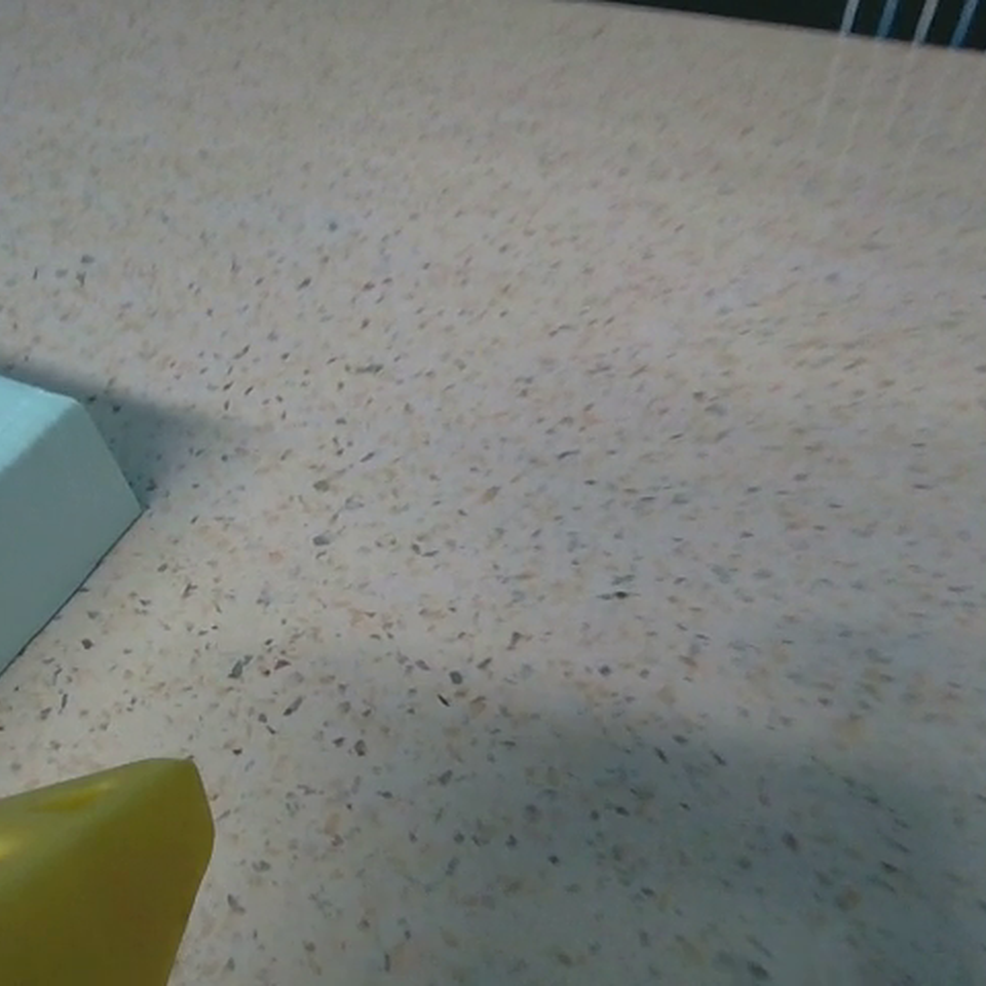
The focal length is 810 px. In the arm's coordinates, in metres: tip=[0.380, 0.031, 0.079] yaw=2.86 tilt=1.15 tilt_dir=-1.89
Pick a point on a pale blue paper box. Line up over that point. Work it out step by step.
Pale blue paper box: pixel (35, 502)
Spot straight below the gripper: (575, 933)
Offset right in the image ≈ -0.115 m
Offset up in the image ≈ 0.073 m
Image right, in the arm's axes = (cos(yaw), sin(yaw)) = (cos(2.86), sin(2.86)) = (-0.961, 0.278)
Image up, in the arm's axes = (-sin(yaw), cos(yaw)) = (-0.278, -0.961)
Move = offset right * image right + offset up * image up = -0.115 * (-0.961, 0.278) + 0.073 * (-0.278, -0.961) = (0.090, -0.102) m
Goal = tip + move = (0.380, 0.031) + (0.090, -0.102) = (0.470, -0.071) m
Length of the move = sqrt(0.090^2 + (-0.102)^2) = 0.136 m
Already lined up (within 0.02 m)? 0.136 >= 0.02, so no
